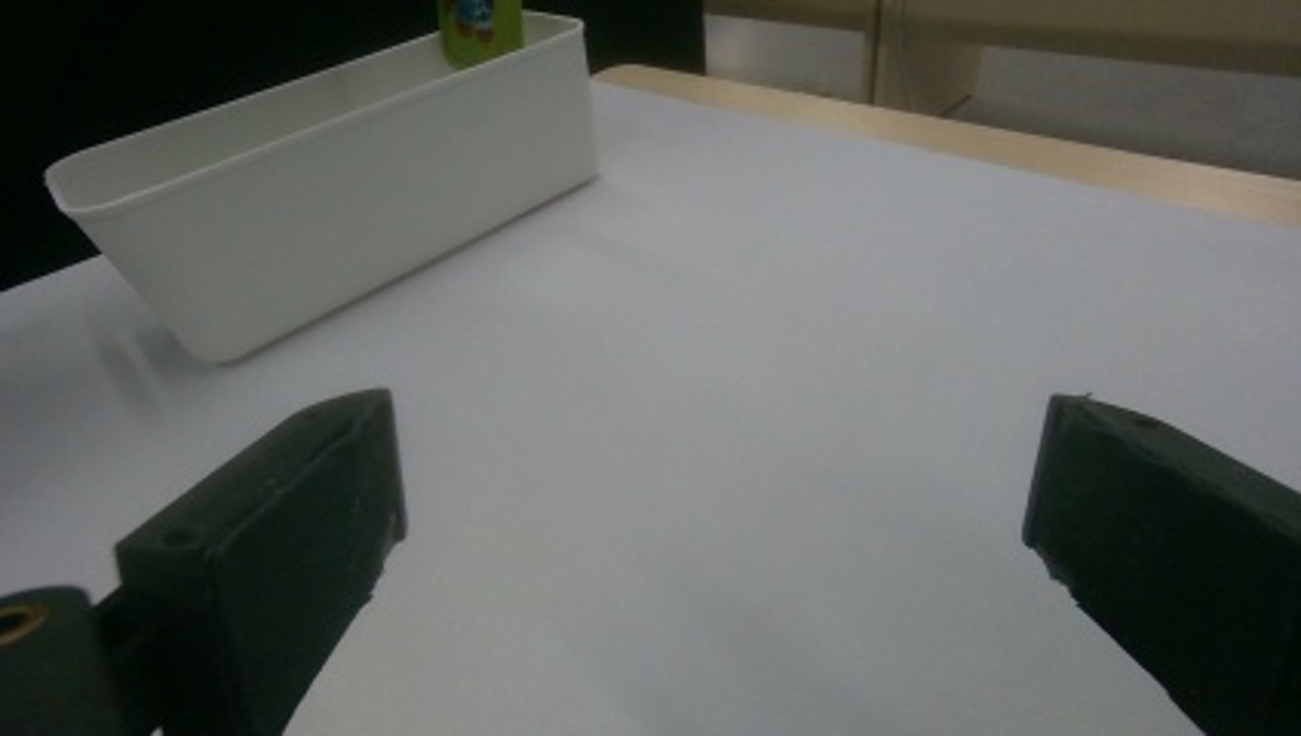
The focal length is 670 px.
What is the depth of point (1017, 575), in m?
0.201
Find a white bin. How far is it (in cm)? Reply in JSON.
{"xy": [311, 185], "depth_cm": 32.1}
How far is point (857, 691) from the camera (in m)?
0.182
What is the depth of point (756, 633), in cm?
19.8
